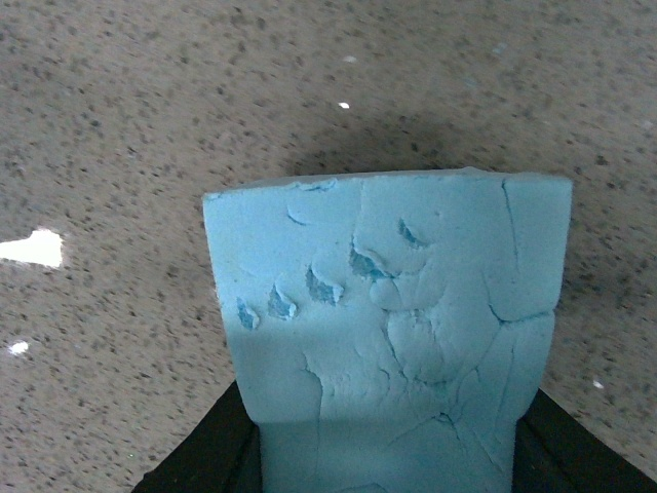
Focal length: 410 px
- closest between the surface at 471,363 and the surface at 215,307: The surface at 471,363.
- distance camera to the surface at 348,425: 7.1 centimetres.
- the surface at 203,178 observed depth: 13.8 centimetres.
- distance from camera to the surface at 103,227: 14.5 centimetres.
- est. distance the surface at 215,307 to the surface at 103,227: 4.9 centimetres.
